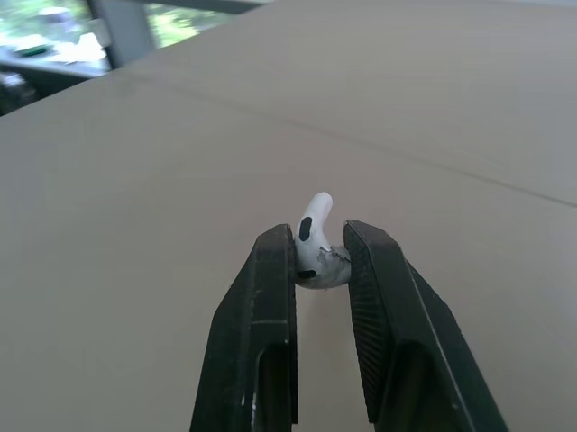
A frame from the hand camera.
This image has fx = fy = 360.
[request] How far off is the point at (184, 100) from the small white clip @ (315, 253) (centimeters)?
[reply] 26.7 cm.
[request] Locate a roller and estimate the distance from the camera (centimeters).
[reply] No roller in this image.
